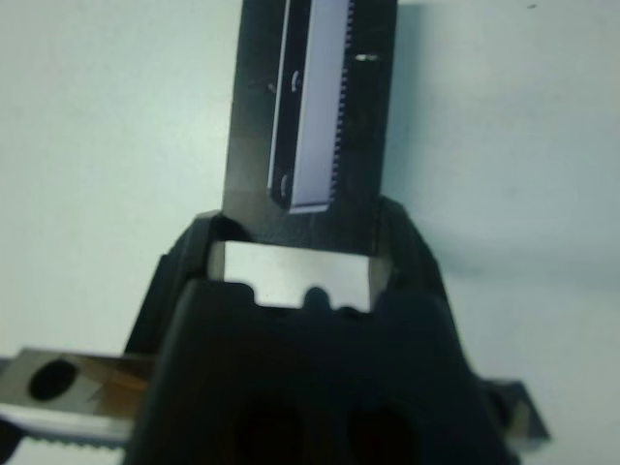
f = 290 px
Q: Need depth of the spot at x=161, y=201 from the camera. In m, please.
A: 0.172 meters.
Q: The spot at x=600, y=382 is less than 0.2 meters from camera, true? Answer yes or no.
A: Yes.
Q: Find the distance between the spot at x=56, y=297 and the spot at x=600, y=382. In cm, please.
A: 31.9 centimeters.
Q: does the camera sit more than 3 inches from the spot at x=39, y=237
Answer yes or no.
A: Yes.
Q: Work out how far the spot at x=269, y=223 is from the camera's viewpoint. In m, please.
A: 0.100 meters.
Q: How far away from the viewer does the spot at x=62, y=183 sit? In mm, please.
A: 193 millimeters.
